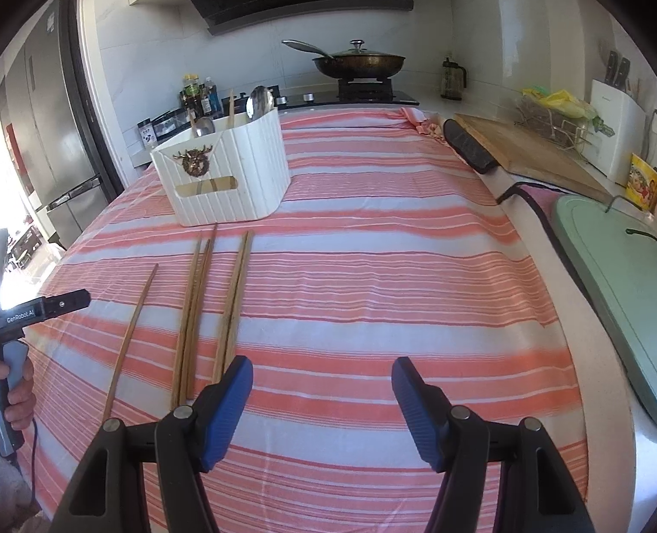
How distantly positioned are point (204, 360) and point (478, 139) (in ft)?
1.564

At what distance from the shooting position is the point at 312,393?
0.164m

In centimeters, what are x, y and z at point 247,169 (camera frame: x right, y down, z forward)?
(-9.2, -11.5, 28.2)

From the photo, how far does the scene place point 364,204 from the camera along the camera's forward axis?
0.327 metres

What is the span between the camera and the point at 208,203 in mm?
317

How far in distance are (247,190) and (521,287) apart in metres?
0.314

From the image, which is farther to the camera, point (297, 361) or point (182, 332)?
point (182, 332)

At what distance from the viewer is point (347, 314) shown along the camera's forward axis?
0.210 meters

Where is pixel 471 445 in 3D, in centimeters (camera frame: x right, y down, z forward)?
(4.0, 4.8, 5.2)

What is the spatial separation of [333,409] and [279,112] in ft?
2.555

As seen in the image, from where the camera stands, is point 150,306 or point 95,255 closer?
point 150,306

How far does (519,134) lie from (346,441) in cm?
58.1

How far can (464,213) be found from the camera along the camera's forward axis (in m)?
0.280

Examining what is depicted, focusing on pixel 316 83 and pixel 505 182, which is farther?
pixel 316 83

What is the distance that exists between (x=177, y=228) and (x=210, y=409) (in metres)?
0.352

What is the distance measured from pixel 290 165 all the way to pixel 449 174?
0.274 metres

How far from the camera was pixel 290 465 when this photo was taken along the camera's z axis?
12.7 centimetres

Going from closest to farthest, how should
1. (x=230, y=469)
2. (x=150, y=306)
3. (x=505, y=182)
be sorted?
(x=230, y=469) < (x=150, y=306) < (x=505, y=182)

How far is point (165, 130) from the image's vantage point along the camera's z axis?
0.794m

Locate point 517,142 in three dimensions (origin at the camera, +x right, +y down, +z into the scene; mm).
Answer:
(317, -217, 324)

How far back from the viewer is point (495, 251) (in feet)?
0.754

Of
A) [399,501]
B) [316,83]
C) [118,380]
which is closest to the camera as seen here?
[399,501]

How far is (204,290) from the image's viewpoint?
24.5 cm
